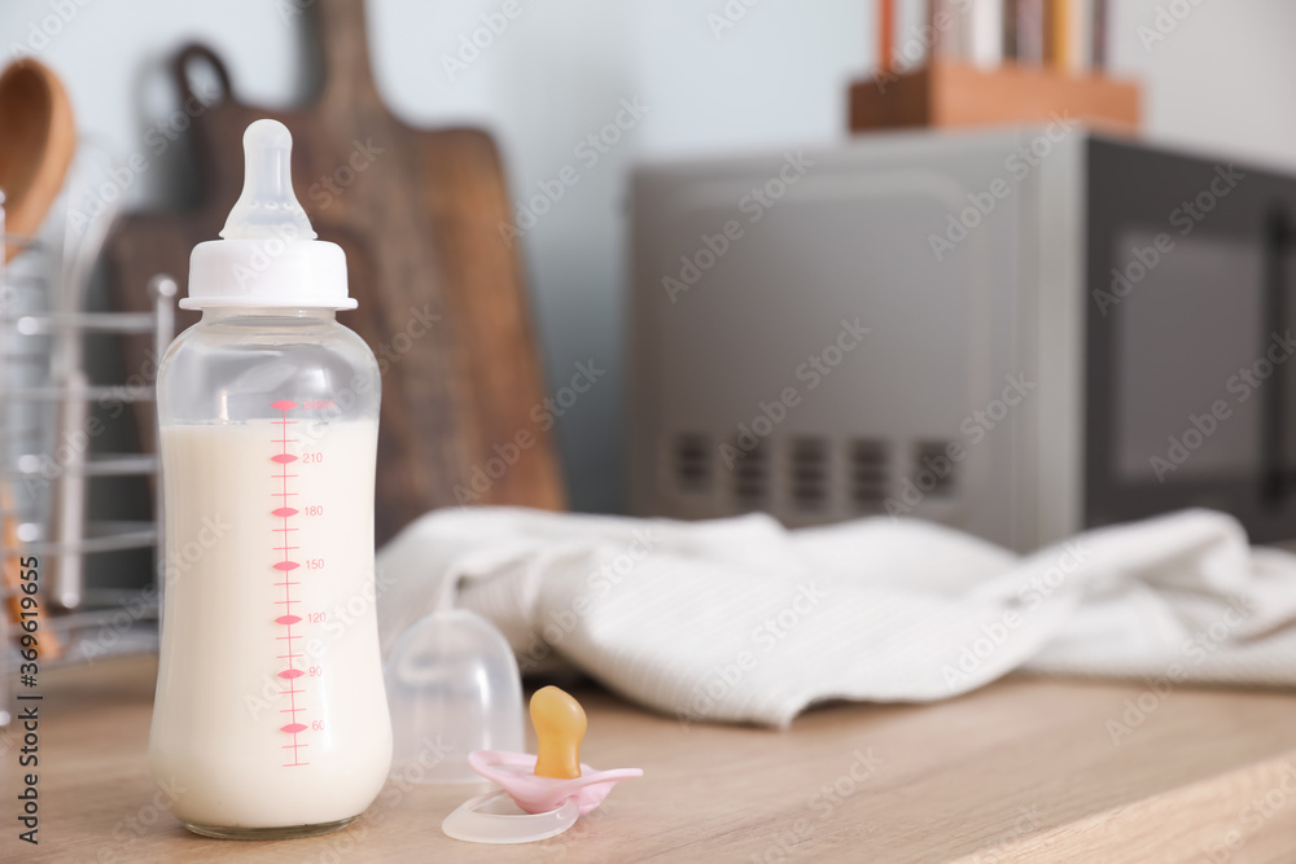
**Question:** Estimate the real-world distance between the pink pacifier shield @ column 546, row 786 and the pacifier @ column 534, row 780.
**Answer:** 0.2in

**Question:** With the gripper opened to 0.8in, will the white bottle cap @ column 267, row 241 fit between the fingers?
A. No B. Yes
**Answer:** A

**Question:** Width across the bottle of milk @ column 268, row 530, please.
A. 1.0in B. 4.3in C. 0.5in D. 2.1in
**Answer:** D

